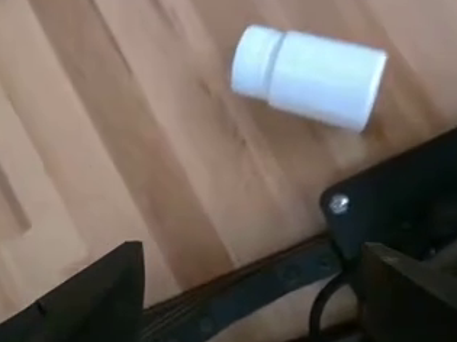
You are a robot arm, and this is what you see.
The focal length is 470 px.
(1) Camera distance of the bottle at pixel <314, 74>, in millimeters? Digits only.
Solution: 222
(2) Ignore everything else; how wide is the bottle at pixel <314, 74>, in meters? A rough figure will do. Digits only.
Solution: 0.04
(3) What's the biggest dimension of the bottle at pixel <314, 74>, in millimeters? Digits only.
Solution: 71
